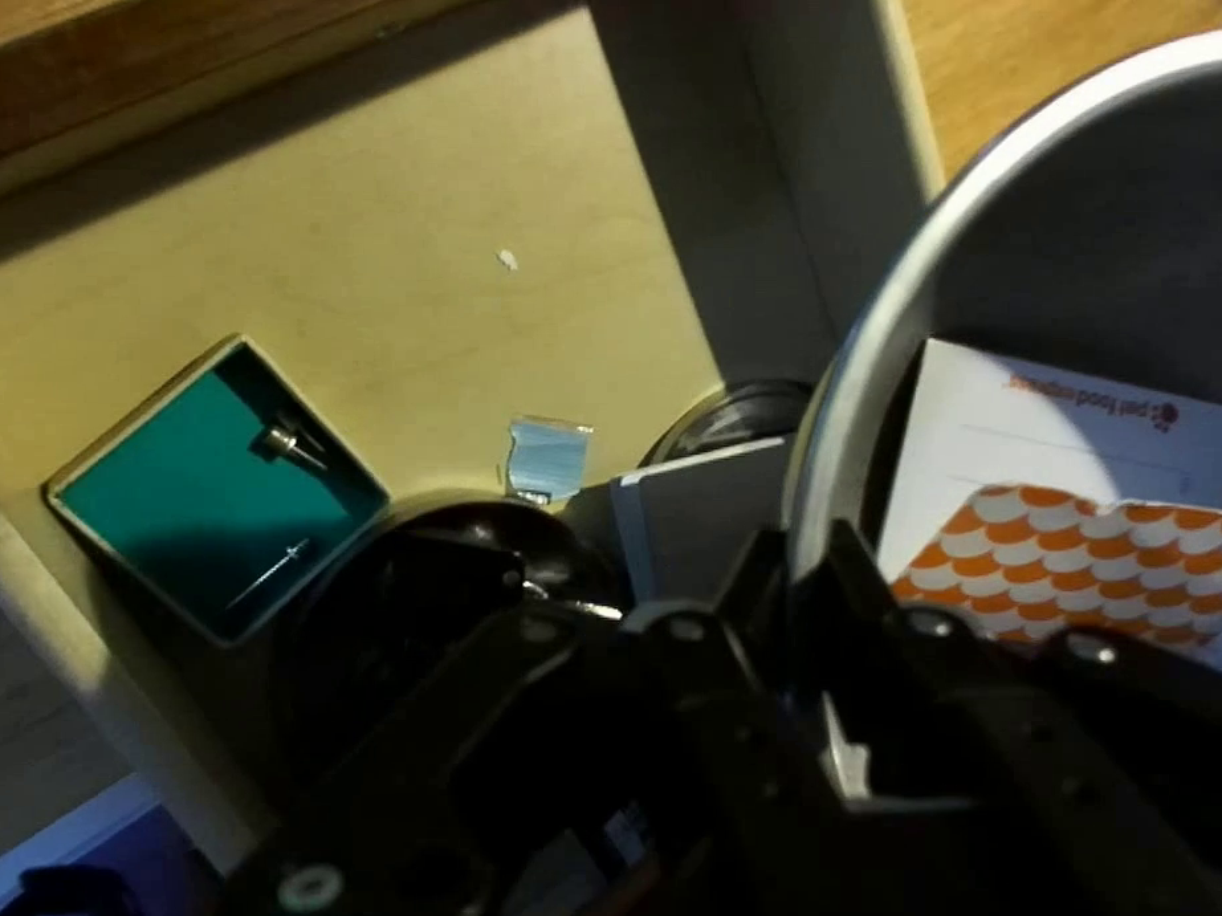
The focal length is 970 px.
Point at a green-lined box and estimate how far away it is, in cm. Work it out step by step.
Location: (196, 491)
Edge pixels: (132, 575), (313, 412)
Span in the image = √((313 − 132)² + (575 − 412)²) = 244 px
True span ≈ 7.0 cm
Depth = focal length × true span ÷ span in the image = 970 × 7.0 ÷ 244 = 27.8 cm
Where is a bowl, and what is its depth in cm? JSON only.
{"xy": [1206, 252], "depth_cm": 18.7}
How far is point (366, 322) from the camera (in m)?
0.31
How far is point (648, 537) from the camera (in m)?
0.36
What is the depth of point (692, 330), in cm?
37.0
